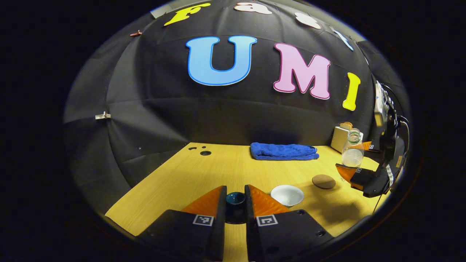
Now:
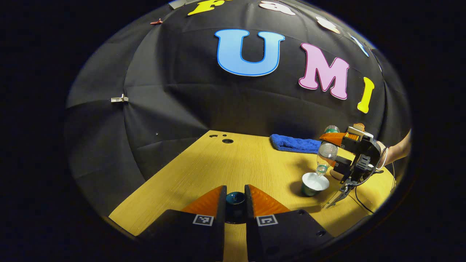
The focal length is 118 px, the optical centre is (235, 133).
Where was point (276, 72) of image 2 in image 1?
[249, 78]
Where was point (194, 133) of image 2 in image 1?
[175, 146]
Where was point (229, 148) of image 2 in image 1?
[206, 160]
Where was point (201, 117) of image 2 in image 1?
[179, 130]
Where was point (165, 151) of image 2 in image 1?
[149, 164]
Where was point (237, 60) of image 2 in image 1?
[208, 70]
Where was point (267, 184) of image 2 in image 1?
hidden
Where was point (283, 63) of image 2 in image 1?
[256, 68]
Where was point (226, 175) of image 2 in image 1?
[197, 187]
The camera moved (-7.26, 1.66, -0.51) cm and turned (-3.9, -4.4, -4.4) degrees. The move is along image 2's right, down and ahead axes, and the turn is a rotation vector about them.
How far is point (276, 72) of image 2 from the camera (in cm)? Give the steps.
Match in image 1: (249, 78)
Lens distortion: too large to triangulate
Estimated depth ≈ 47.1 cm
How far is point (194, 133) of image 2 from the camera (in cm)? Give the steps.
Match in image 1: (175, 146)
Lens distortion: too large to triangulate
Estimated depth ≈ 70.2 cm
